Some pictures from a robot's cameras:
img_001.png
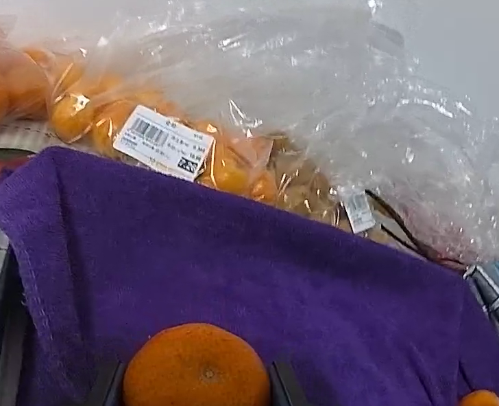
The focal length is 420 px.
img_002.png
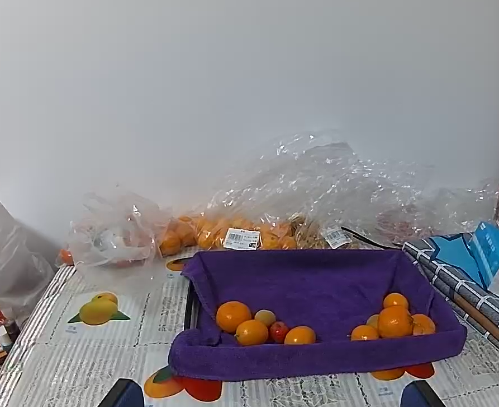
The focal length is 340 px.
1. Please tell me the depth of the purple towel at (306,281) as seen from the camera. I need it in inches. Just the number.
19.3
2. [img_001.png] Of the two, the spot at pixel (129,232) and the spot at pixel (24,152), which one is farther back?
spot at pixel (24,152)
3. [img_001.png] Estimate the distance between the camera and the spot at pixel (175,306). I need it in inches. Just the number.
7.4
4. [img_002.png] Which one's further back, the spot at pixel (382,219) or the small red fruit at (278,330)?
spot at pixel (382,219)
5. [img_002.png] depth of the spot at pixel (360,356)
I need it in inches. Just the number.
12.6
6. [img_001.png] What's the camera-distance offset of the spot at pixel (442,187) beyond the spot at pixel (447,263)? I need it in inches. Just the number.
3.4
